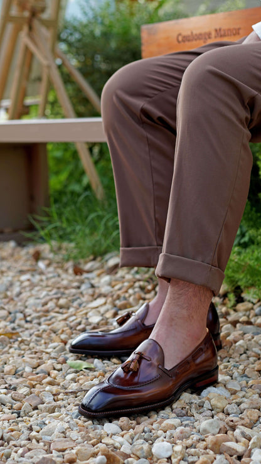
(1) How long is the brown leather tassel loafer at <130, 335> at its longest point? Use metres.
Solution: The longest side of the brown leather tassel loafer at <130, 335> is approximately 0.30 m.
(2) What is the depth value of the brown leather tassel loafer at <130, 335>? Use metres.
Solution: The brown leather tassel loafer at <130, 335> has a depth from the camera of 1.60 m.
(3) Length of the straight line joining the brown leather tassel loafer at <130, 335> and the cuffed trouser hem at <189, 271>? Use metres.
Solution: Straight-line distance, the brown leather tassel loafer at <130, 335> to the cuffed trouser hem at <189, 271>: 0.29 m.
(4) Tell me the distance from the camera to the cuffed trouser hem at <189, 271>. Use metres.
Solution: The cuffed trouser hem at <189, 271> appears at a camera distance of 1.36 m.
